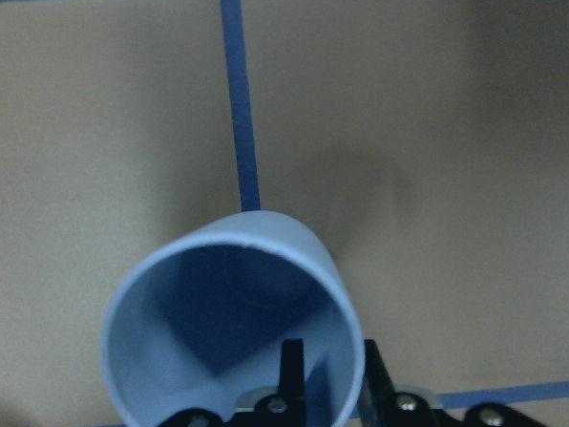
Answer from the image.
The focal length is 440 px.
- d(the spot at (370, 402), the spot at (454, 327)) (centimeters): 13.7
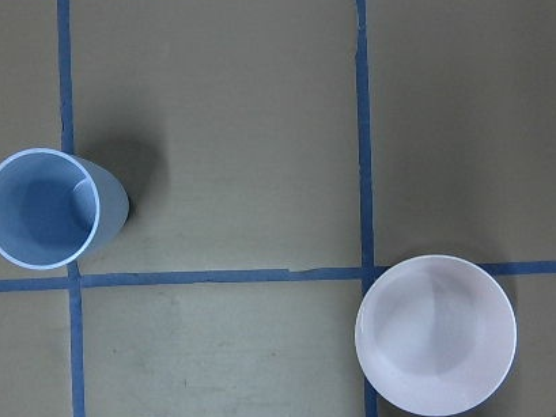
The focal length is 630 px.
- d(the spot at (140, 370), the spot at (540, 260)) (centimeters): 33.7
